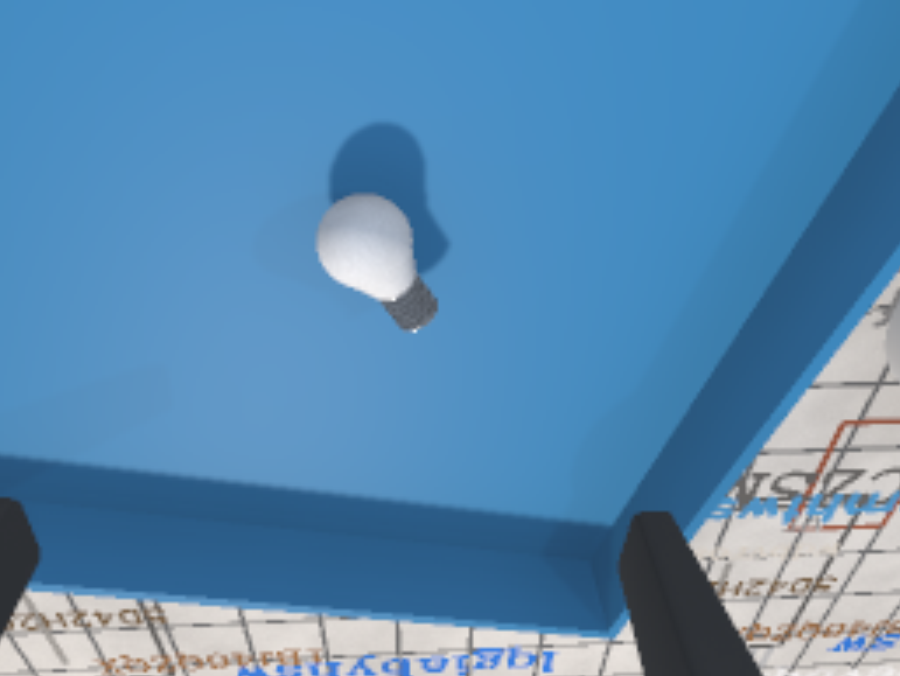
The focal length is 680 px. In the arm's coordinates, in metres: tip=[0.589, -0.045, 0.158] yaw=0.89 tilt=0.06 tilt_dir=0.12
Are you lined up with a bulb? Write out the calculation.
Bulb: at (376, 257)
Where the gripper would land: (353, 274)
Gap right in the image ≈ 0.005 m
Gap up in the image ≈ 0.004 m
Image right, in the arm's axes = (cos(yaw), sin(yaw)) = (cos(0.89), sin(0.89)) = (0.629, 0.777)
Image up, in the arm's axes = (-sin(yaw), cos(yaw)) = (-0.777, 0.629)
Move = gap right × image right + gap up × image up = 0.005 × (0.629, 0.777) + 0.004 × (-0.777, 0.629) = (0.000, 0.006) m
Target = tip + move = (0.589, -0.045) + (0.000, 0.006) = (0.589, -0.039) m
Distance to move = √(0.000² + 0.006²) = 0.006 m
Lined up (within 0.02 m)? 0.006 < 0.02, so yes
